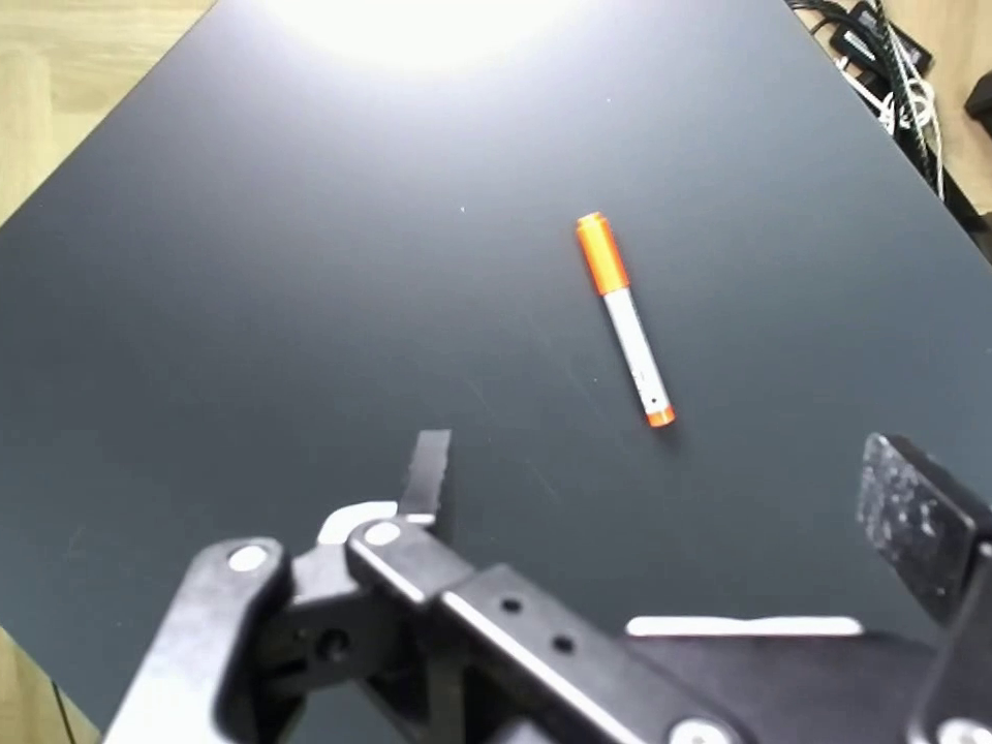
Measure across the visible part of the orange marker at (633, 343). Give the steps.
Physical size ≈ 14.1 cm
Edge pixels: (587, 215), (663, 426)
Size in pixels = √((663 - 587)² + (426 - 215)²) = 224 px
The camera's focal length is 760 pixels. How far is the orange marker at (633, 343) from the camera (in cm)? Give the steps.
Distance from the camera = focal length · physical size / size in pixels = 760 · 14.1 / 224 = 47.8 cm
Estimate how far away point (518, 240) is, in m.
0.49
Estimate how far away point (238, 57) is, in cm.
48.7
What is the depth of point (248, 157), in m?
0.50
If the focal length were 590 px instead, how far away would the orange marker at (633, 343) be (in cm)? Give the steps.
Distance from the camera = focal length · physical size / size in pixels = 590 · 14.1 / 224 = 37.1 cm
